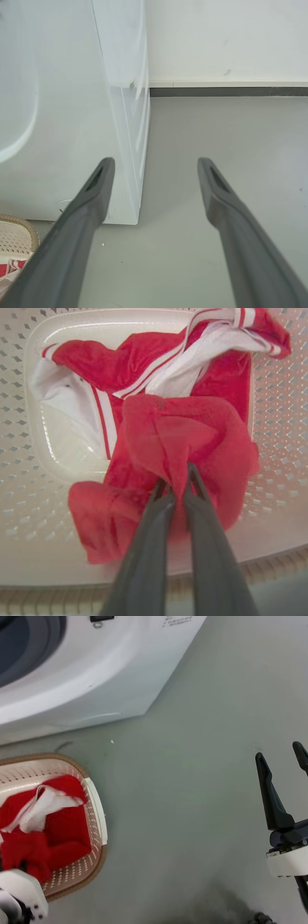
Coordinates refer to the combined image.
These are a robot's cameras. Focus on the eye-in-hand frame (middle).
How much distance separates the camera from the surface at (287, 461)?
19.0 centimetres
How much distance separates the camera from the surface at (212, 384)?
20.7 centimetres
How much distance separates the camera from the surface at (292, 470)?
18.1 centimetres
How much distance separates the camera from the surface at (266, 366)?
20.4 centimetres
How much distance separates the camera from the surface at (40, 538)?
16.7 centimetres
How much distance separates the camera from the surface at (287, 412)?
19.2 centimetres
